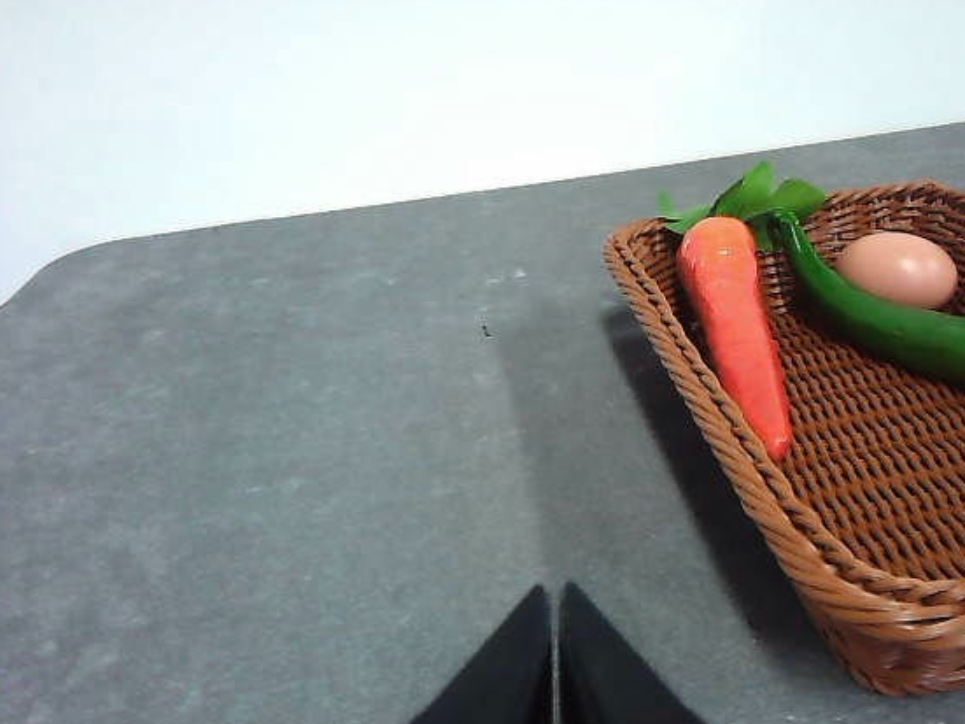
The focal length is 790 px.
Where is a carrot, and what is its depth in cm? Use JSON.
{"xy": [715, 256], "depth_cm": 37.9}
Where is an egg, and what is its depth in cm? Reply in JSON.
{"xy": [906, 269], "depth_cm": 39.3}
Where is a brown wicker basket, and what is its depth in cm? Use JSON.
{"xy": [930, 514], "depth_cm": 29.3}
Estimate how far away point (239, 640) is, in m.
0.291
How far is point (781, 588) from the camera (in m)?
0.287
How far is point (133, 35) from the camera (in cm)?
62.3
